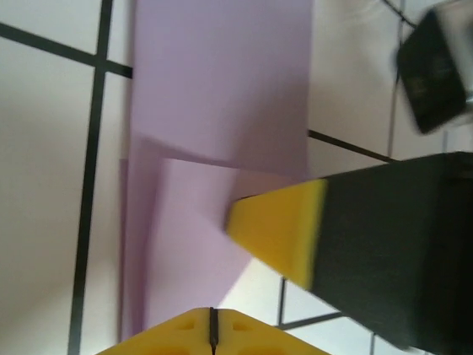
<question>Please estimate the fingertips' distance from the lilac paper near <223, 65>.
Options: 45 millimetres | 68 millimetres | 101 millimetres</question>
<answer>101 millimetres</answer>
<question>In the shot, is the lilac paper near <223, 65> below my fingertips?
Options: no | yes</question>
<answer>no</answer>
